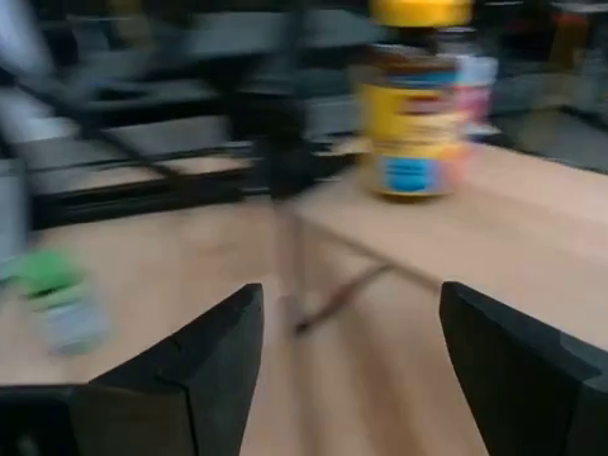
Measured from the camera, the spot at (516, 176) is 328 mm away.
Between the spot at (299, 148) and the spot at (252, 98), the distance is 102 mm.
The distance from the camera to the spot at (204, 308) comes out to 443 mm.
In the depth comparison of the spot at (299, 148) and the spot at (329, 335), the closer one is the spot at (329, 335).
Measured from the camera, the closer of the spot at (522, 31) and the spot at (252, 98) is the spot at (252, 98).
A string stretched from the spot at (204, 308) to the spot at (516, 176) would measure 327 mm.
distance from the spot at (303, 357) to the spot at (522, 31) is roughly 2351 mm
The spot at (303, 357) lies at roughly 379 mm from the camera.
